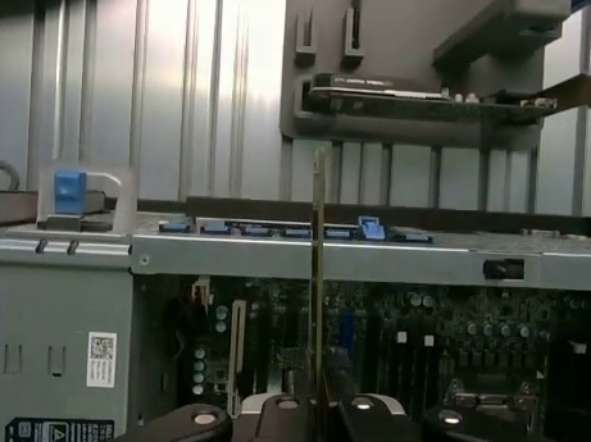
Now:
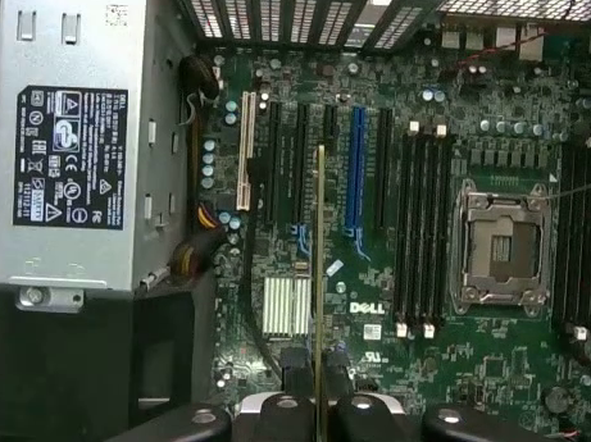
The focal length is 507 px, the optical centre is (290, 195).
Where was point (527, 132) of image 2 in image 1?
[514, 333]
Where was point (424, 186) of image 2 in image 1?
[413, 385]
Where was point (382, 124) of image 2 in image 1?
[371, 327]
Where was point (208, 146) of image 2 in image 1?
[198, 354]
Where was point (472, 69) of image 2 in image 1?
hidden
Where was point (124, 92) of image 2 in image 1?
[111, 422]
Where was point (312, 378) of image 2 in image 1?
on the gripper
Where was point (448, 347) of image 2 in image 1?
out of view
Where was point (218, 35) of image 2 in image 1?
hidden
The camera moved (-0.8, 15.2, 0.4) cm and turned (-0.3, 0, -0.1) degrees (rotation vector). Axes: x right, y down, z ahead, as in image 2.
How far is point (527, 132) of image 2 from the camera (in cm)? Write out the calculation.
In image 1: (514, 333)
Lens distortion: small
With the camera's turn undone = (514, 333) rotated by (0.3, 0, 0.1) degrees = (513, 331)
Parallax in y = 331 - 132 = 199 px
Pixels from centre = 331 - 195 = 136 px
Depth = (focal length × move down - pixels from centre × move ahead) / parallax = (507 × 15.2 - 136 × 0.4) / 199 = (7706.4 - 54.4) / 199 = 7652 / 199 = 38.5 cm
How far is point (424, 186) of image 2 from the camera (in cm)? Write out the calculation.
In image 1: (413, 385)
Lens distortion: small
With the camera's turn undone = (413, 385) rotated by (0.3, 0, 0.1) degrees = (412, 382)
Parallax in y = 382 - 186 = 196 px
Pixels from centre = 382 - 195 = 187 px
Depth = (focal length × move down - pixels from centre × move ahead) / parallax = (507 × 15.2 - 187 × 0.4) / 196 = (7706.4 - 74.8) / 196 = 7631.6 / 196 = 38.9 cm
